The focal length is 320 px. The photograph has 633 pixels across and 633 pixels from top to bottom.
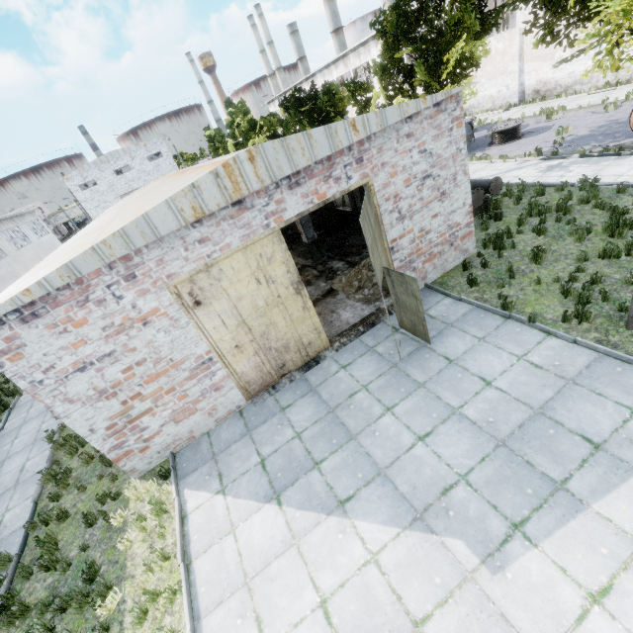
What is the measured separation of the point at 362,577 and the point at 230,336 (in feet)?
18.2

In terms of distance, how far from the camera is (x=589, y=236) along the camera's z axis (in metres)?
9.64

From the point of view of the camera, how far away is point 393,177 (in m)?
8.59

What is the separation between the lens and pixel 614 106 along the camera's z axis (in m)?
17.9

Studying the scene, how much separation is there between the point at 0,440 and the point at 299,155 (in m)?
15.6

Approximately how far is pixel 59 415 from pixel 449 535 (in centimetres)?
802

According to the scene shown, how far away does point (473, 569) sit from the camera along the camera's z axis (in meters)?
4.56

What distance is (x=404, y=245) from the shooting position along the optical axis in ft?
31.5

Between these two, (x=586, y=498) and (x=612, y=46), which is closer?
(x=586, y=498)

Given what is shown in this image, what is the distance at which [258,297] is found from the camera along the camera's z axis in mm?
8023

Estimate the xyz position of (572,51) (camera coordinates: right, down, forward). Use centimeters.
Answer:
(1801, -1864, 2230)

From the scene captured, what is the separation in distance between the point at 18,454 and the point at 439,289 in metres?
15.5

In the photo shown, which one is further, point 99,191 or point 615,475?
point 99,191

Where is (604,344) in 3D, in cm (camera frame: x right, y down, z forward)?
(604, 59, 663)

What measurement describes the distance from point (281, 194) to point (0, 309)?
19.0 feet

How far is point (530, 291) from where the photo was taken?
8.67 metres

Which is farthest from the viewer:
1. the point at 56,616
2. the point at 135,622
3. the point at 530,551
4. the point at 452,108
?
the point at 452,108

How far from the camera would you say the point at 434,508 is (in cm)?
533

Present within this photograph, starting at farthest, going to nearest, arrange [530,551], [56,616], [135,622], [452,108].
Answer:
1. [452,108]
2. [56,616]
3. [135,622]
4. [530,551]

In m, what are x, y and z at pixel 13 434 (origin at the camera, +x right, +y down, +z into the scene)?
(-11.88, 4.63, 12.40)

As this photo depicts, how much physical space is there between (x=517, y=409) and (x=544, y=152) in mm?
16546

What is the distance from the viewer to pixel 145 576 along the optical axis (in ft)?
20.0
